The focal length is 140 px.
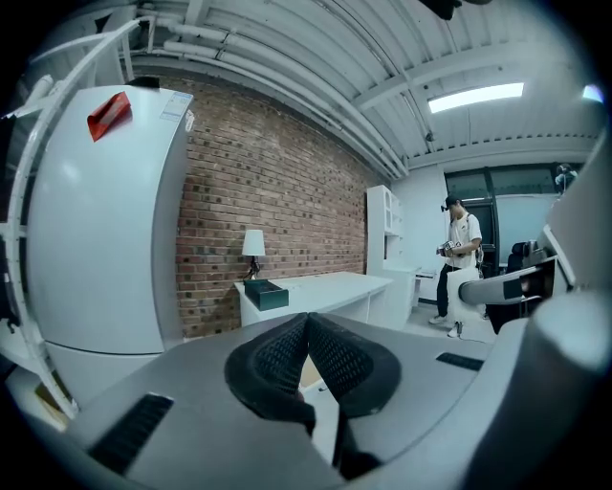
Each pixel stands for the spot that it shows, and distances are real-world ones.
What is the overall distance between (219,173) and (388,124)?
2.804m

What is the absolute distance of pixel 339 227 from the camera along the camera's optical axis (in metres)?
1.868

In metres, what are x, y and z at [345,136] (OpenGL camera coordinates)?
(0.566, 1.694, -1.929)

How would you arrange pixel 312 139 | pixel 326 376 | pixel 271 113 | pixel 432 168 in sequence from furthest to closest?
pixel 432 168
pixel 312 139
pixel 271 113
pixel 326 376

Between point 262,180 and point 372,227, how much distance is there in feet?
5.682

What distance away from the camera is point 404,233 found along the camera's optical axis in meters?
3.047

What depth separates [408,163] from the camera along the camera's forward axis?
292.1cm

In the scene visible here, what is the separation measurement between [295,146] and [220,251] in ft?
4.239

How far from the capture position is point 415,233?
2885mm

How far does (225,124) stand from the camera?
91.7 cm

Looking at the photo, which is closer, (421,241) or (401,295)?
(401,295)

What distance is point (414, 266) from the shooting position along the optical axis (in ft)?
7.149

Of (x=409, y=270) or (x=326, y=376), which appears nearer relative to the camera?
(x=326, y=376)

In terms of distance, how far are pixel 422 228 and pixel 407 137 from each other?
1.979 metres

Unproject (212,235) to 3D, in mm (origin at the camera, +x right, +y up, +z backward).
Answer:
(-697, 59, -926)

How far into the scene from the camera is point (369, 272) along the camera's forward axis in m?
2.135

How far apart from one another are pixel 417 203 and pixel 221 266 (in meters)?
3.876

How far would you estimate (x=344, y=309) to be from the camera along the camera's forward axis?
1.238 metres

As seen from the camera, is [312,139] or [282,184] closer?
[282,184]

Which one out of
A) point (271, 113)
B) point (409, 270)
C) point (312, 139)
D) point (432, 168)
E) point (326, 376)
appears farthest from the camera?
point (432, 168)

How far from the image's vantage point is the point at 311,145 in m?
1.547

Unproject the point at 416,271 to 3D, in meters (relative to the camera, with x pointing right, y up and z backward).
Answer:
(1.674, -0.429, -1.948)

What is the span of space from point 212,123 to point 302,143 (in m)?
0.961
